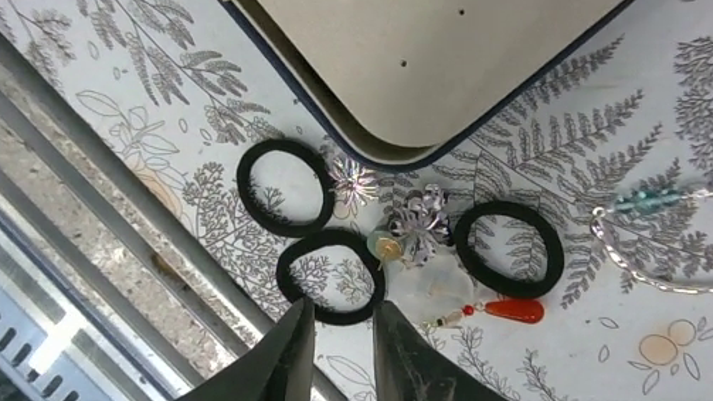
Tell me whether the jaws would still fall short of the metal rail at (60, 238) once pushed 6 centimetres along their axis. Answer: Yes.
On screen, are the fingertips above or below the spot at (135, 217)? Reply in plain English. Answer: The fingertips appear below the spot at (135, 217) in the picture.
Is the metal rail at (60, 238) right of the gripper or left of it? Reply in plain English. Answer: Relative to the end effector, the metal rail at (60, 238) falls on the left.
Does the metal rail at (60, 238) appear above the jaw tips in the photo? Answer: Yes.
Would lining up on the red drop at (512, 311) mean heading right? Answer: Yes.
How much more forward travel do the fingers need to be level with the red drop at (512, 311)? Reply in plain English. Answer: The along-axis distance from the fingertips to the red drop at (512, 311) works out to 28 millimetres.
